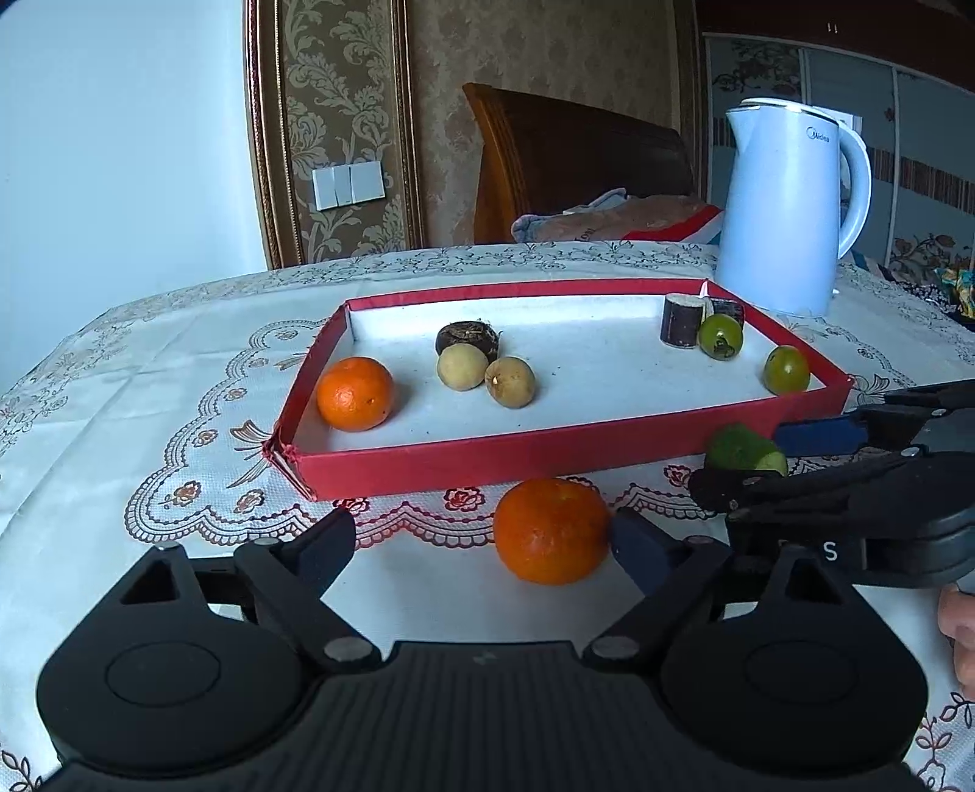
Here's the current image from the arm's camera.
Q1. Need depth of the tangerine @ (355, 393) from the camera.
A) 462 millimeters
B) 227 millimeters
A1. B

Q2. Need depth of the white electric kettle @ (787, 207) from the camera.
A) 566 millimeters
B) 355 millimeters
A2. B

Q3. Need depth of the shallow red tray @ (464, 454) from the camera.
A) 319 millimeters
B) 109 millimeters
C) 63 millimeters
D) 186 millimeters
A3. D

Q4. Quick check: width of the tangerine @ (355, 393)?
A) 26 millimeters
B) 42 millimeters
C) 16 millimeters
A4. B

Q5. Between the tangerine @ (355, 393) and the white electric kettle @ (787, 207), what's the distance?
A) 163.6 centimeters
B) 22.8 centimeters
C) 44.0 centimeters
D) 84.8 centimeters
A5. C

